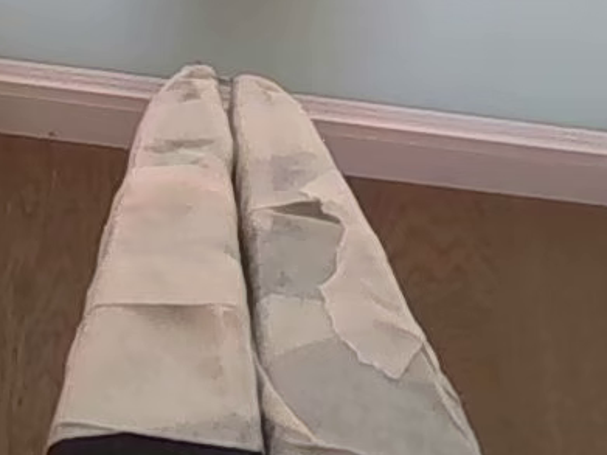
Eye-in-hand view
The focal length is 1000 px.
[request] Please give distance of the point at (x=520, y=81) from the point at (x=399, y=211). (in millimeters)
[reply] In the real scene, the point at (x=520, y=81) and the point at (x=399, y=211) are separated by 157 millimeters, point to point.
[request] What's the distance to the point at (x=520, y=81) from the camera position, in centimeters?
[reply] The point at (x=520, y=81) has a depth from the camera of 83.9 centimeters.
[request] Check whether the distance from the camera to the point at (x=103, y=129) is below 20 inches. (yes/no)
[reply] no
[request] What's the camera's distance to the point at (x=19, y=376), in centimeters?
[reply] From where the picture was taken, the point at (x=19, y=376) is about 76.1 centimeters away.
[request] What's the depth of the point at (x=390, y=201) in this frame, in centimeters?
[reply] The range from the camera to the point at (x=390, y=201) is 91.9 centimeters.
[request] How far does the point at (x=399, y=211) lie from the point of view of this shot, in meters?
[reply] Along the camera's viewing axis, the point at (x=399, y=211) is 0.915 meters out.
